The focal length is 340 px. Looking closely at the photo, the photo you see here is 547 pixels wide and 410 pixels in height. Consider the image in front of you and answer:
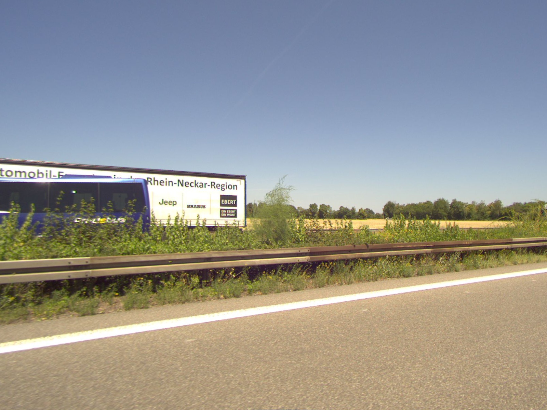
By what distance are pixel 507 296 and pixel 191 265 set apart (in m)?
5.54

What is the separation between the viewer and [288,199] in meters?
7.65

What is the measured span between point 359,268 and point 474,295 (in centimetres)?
228

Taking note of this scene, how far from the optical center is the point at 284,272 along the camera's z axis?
22.5 feet

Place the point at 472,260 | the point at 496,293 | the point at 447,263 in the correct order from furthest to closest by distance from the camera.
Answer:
the point at 472,260
the point at 447,263
the point at 496,293

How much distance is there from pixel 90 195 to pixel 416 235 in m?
7.80

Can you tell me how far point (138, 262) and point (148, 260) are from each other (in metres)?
0.15

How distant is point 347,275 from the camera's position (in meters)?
6.99

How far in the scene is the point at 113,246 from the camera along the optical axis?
18.5ft

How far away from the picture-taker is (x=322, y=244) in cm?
721

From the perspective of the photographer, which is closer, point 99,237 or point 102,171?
point 99,237

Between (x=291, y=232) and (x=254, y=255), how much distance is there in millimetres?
2022

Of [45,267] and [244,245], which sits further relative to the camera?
[244,245]

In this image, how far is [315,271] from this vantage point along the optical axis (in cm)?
740

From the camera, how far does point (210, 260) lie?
6.09m

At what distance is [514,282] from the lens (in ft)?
22.9

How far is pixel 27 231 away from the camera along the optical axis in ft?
19.3

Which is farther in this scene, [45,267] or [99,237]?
[99,237]

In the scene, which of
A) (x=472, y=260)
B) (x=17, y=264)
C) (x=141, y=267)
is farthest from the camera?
(x=472, y=260)

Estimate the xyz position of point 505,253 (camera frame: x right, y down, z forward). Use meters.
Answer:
(7.42, 1.50, 10.49)

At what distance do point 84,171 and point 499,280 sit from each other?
1707 centimetres

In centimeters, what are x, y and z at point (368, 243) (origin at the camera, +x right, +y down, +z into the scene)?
(224, 86, 786)

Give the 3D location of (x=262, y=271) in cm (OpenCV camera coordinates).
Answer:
(-25, 149, 789)
